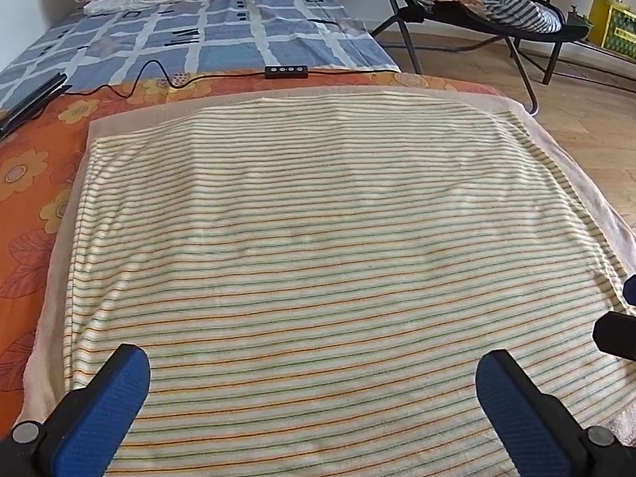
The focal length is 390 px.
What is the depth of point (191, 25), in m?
0.86
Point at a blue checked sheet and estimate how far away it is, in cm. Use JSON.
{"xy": [193, 34], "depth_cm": 80.8}
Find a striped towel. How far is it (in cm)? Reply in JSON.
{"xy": [308, 283], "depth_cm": 31.1}
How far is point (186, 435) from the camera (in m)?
0.22
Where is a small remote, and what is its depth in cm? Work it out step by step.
Position in the image: (285, 72)
Opposite edges: (264, 72), (308, 71)
Span in pixels = √((308 − 264)² + (72 − 71)²) = 44 px
Physical span ≈ 6.9 cm
Depth = focal length × physical span / span in pixels = 390 × 6.9 / 44 = 61.2 cm
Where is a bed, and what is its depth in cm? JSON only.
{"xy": [244, 27], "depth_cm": 83.9}
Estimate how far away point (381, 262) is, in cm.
33.0
